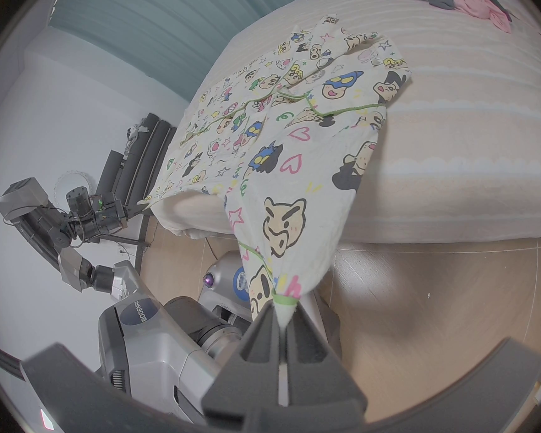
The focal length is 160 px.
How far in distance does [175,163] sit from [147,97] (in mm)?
2191

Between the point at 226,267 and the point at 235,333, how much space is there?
0.745ft

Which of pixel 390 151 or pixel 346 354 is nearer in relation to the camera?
pixel 390 151

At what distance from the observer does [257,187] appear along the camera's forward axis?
0.147 metres

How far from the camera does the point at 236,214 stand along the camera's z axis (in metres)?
0.153

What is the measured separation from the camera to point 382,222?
0.174 m

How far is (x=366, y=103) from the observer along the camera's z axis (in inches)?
5.18

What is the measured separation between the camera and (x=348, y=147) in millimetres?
107

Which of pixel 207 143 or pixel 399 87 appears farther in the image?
pixel 207 143

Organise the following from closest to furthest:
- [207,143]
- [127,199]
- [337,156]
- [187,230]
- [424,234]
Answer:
[337,156], [424,234], [207,143], [187,230], [127,199]

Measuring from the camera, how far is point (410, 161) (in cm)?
12.2

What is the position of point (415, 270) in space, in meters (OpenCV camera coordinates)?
(0.443, 0.166, 0.378)

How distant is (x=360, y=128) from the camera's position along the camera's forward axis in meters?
0.112

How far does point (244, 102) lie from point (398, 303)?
672 millimetres

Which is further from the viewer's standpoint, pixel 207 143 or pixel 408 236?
pixel 207 143

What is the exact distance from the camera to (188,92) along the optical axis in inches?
70.49

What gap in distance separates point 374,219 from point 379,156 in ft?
0.247

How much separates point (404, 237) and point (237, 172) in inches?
9.32

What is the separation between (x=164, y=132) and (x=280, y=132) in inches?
90.76

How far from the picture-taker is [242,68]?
415 millimetres

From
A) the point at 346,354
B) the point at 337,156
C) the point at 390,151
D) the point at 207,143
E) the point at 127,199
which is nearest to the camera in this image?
the point at 337,156

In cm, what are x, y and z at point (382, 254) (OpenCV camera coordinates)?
(36.0, 12.2, 44.7)

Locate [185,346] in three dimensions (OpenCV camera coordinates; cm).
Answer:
(-11.5, 17.2, 16.7)
